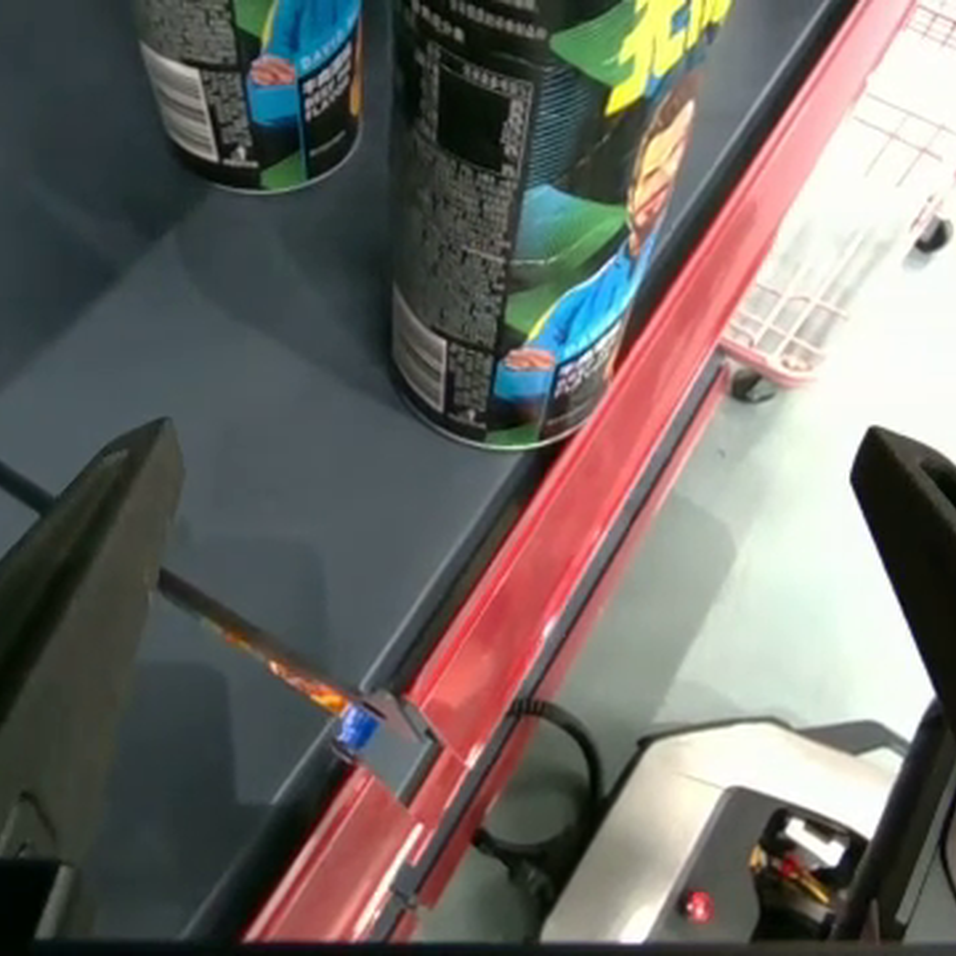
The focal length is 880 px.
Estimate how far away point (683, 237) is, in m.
0.304
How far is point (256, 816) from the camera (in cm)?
20.7
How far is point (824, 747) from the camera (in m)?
0.974
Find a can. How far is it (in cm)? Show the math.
Pixel: (256, 62)
Edge pixels: (155, 95), (359, 95)
Size in pixels = 359 - 155 = 204 px
Physical size ≈ 6.4 cm
Depth = focal length · physical size / size in pixels = 880 · 6.4 / 204 = 27.6 cm
